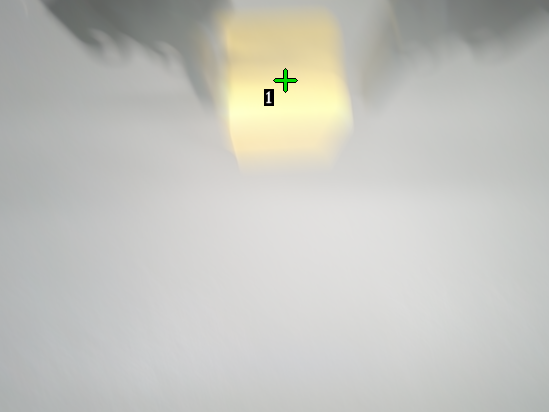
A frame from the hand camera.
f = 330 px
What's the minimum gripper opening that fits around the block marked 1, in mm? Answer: Approximately 49 mm.
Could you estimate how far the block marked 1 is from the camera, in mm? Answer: Looks like 131 mm.
